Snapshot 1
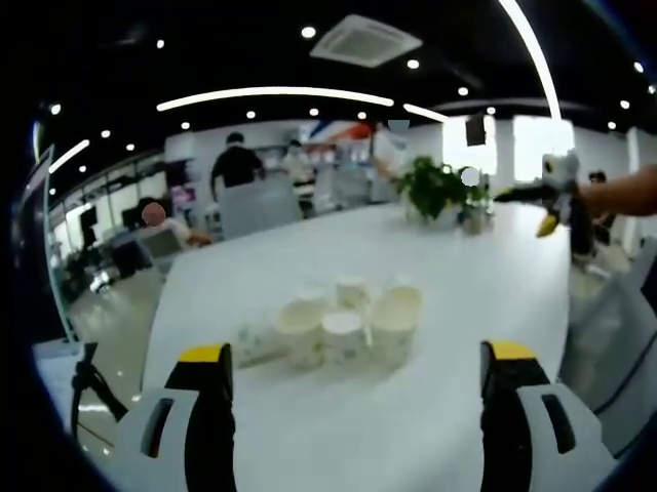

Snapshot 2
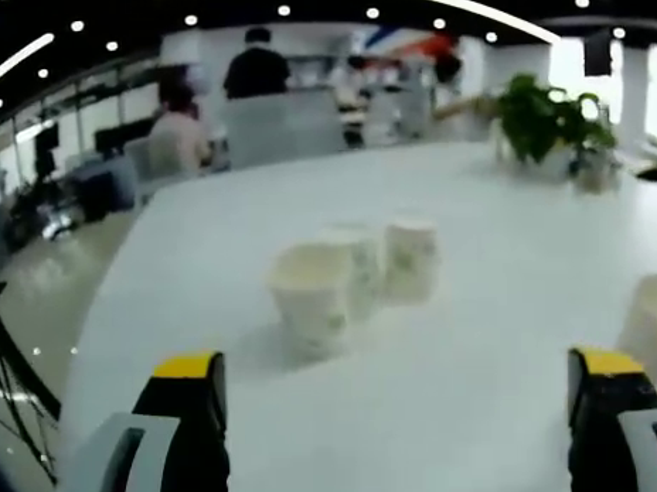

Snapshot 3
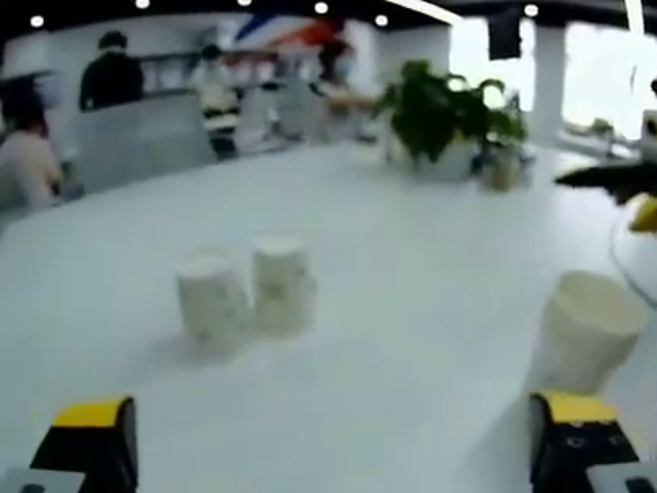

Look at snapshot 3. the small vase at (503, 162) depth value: 0.749m
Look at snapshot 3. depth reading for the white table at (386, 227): 0.551m
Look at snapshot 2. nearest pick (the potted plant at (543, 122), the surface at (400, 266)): The surface at (400, 266)
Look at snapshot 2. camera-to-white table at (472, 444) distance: 0.158m
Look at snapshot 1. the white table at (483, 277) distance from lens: 0.478m
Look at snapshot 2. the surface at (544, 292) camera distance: 0.282m
